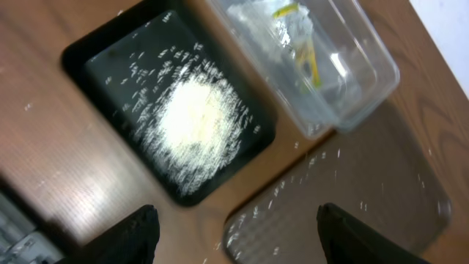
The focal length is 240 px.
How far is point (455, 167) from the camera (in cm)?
49.8
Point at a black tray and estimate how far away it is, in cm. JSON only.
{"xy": [152, 51], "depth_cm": 36.1}
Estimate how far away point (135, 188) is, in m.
0.360
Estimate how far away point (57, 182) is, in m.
0.337
